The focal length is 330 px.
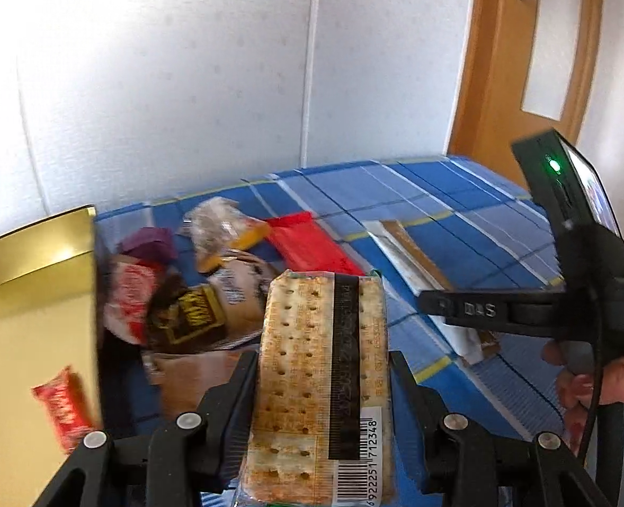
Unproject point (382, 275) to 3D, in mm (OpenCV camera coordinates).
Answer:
(63, 19, 284)

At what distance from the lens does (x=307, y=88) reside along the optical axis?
44.6cm

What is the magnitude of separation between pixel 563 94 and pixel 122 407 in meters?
1.480

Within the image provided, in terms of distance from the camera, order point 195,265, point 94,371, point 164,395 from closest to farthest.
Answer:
point 94,371, point 164,395, point 195,265

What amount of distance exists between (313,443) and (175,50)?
0.425 meters

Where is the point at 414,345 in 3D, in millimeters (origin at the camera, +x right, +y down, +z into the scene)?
(74, 66, 222)

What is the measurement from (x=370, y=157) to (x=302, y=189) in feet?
0.763

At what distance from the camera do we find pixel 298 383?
104 mm

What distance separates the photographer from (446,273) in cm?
29.2

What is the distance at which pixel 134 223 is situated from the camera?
32.9 centimetres

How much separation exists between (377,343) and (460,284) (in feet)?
0.654

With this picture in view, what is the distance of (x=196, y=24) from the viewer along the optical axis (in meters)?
0.313

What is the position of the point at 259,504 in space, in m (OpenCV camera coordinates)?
(-0.017, 0.075, 0.076)

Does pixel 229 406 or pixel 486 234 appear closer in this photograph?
pixel 229 406

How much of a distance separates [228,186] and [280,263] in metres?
0.174

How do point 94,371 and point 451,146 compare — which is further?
point 451,146

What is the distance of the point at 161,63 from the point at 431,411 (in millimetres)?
432

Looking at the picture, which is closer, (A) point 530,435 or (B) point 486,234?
(A) point 530,435

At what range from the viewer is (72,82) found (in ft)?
0.890

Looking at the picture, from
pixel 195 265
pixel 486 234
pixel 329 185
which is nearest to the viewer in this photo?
pixel 195 265

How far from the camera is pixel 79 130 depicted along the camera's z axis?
30.9cm

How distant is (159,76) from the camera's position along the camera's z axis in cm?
33.0

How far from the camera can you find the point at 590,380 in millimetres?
108
